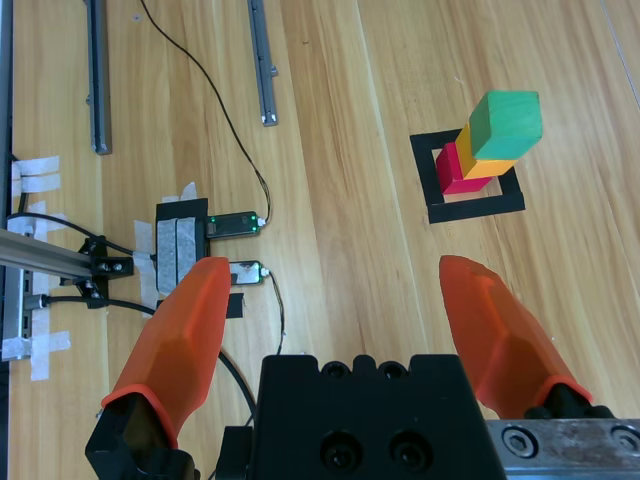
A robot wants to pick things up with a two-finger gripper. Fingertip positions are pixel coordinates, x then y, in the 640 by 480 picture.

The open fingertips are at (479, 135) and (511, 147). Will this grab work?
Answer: No

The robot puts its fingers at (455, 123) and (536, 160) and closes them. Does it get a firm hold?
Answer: Yes

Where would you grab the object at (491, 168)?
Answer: [[482, 91], [506, 179]]

